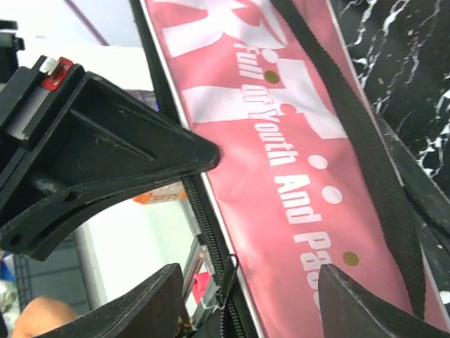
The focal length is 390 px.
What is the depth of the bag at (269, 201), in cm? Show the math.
Real span ≈ 11.7 cm
Edge pixels: (199, 225), (391, 162)
Apparent span = √((391 − 199)² + (225 − 162)²) = 202 px
Distance = focal length × real span ÷ apparent span = 390 × 11.7 ÷ 202 = 22.6 cm
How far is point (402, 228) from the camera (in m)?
0.208
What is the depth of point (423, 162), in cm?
38.2
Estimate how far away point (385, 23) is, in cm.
39.5
